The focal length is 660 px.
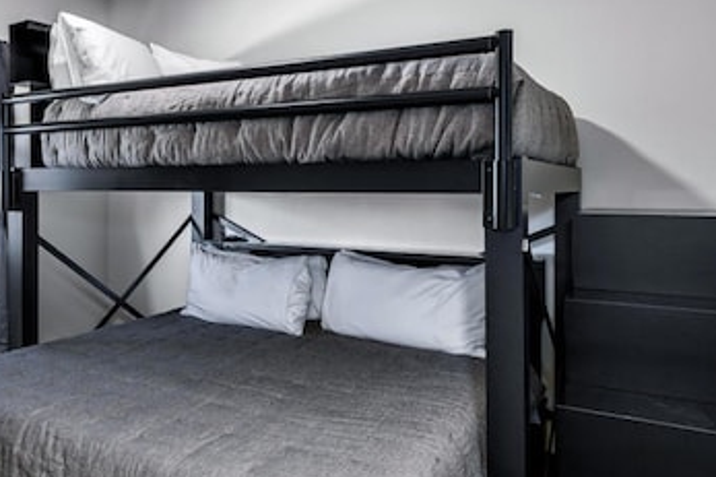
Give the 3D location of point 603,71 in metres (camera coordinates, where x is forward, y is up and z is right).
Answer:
(2.96, 0.71, 1.02)

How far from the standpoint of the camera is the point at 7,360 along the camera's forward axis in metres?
2.22

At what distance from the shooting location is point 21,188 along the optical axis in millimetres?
2523

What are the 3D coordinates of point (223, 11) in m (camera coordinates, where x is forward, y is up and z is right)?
(3.79, 1.33, -0.80)

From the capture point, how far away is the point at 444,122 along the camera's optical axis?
182cm

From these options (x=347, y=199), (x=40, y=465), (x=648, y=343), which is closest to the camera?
(x=40, y=465)

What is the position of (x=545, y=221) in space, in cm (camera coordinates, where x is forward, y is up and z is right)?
(309, 7, 82)

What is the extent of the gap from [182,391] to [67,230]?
7.54ft

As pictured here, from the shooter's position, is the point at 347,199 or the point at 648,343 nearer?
the point at 648,343

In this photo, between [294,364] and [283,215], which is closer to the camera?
[294,364]

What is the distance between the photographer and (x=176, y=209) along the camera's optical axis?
3.92 m

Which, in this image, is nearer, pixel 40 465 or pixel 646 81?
pixel 40 465

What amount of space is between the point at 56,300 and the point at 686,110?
340cm

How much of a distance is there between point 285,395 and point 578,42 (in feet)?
6.61

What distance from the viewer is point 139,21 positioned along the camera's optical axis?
13.3 feet

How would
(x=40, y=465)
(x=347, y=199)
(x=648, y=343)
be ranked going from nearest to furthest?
(x=40, y=465) → (x=648, y=343) → (x=347, y=199)

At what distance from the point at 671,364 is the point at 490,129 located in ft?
3.06

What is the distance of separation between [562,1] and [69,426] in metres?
2.63

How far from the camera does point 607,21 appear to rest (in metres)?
2.95

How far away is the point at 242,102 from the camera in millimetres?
2107

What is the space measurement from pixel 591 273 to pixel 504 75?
3.01 ft

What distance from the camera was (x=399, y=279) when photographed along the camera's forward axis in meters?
2.81

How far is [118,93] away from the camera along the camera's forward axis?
7.77ft
